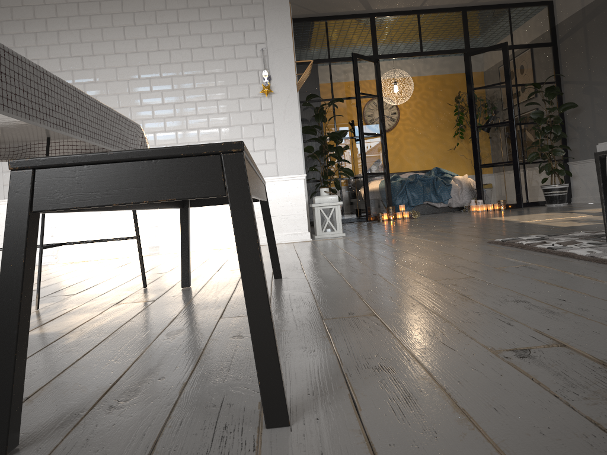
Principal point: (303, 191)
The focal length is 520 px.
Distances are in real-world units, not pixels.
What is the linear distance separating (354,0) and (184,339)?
6.46 meters

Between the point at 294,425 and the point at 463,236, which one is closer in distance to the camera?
the point at 294,425

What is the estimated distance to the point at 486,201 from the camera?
7.54 m

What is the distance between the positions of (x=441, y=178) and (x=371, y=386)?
304 inches

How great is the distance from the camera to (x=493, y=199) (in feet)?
24.5

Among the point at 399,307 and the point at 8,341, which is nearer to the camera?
the point at 8,341

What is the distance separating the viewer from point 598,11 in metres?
6.70

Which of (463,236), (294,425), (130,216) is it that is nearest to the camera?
(294,425)

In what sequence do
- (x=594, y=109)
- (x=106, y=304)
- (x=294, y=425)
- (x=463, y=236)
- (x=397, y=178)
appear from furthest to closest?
(x=397, y=178) > (x=594, y=109) > (x=463, y=236) > (x=106, y=304) > (x=294, y=425)

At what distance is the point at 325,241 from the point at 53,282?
2.15 meters

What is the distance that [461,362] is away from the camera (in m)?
1.04

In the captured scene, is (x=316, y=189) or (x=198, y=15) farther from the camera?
(x=316, y=189)

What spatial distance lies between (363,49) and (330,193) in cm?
340

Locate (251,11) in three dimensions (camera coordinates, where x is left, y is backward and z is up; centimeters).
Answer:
(46, -469, 161)

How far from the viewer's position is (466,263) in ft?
7.95

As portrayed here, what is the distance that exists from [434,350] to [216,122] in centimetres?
379

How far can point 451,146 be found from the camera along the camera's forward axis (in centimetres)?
1031

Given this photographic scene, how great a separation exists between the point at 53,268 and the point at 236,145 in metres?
3.81

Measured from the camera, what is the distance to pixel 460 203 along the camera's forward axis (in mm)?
7918

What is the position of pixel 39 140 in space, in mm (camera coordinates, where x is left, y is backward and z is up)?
(1232, -2447, 241)

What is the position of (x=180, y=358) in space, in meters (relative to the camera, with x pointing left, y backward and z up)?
(0.29, -1.25, -0.40)

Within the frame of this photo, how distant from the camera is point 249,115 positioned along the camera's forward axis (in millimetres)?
4665

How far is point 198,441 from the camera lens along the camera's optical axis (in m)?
0.79
